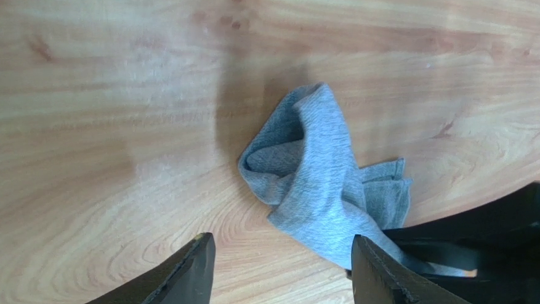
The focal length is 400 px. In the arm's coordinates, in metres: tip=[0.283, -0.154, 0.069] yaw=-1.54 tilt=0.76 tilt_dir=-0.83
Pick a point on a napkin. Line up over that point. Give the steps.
Napkin: pixel (311, 180)
Where the gripper would land: (209, 191)
Error right in the image ≈ 0.031 m
Error up in the image ≈ 0.011 m
Image right, in the arm's axes = (cos(yaw), sin(yaw)) = (cos(-1.54), sin(-1.54)) = (0.031, -1.000)
Image up, in the arm's axes = (-sin(yaw), cos(yaw)) = (1.000, 0.031)
Move = error right * image right + error up * image up = 0.031 * (0.031, -1.000) + 0.011 * (1.000, 0.031) = (0.012, -0.031) m
New position = tip + move = (0.283, -0.154) + (0.012, -0.031) = (0.295, -0.185) m
Distance to move = sqrt(0.012^2 + (-0.031)^2) = 0.033 m
Lined up before moving (within 0.02 m)? 0.033 >= 0.02, so no
